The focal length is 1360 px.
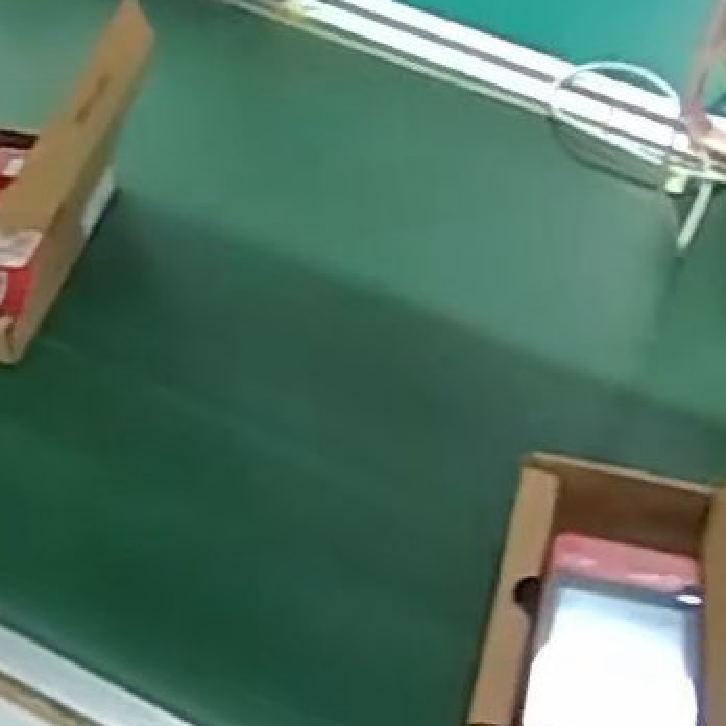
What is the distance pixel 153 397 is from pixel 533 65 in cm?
32.0

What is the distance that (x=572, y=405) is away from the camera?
0.64 metres

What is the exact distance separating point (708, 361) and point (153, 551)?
11.02 inches

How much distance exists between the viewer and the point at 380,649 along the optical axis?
0.56 m

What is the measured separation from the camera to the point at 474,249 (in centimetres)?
70.2

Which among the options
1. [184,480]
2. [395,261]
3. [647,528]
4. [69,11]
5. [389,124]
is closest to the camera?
[647,528]

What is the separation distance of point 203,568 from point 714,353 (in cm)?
26.9

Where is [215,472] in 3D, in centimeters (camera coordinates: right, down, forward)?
(-6.6, 5.0, 62.6)

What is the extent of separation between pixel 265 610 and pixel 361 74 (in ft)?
1.18

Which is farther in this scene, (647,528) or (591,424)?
(591,424)

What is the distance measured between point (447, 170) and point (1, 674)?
353mm

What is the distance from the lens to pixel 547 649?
52.2cm

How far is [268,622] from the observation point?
1.886 feet

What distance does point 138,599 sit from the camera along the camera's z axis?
58.1 centimetres

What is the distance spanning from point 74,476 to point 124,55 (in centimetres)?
19.1

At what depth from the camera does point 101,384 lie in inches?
25.86

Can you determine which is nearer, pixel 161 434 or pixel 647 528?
pixel 647 528

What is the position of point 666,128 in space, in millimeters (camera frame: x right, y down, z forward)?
(173, -133, 769)

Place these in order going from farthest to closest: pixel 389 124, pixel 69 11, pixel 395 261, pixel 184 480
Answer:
pixel 69 11 → pixel 389 124 → pixel 395 261 → pixel 184 480

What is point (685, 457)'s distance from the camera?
62.9 centimetres

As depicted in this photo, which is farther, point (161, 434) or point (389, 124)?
point (389, 124)

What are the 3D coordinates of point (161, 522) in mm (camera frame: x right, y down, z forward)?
(-88, 70, 608)

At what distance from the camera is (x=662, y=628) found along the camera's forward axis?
0.52 m
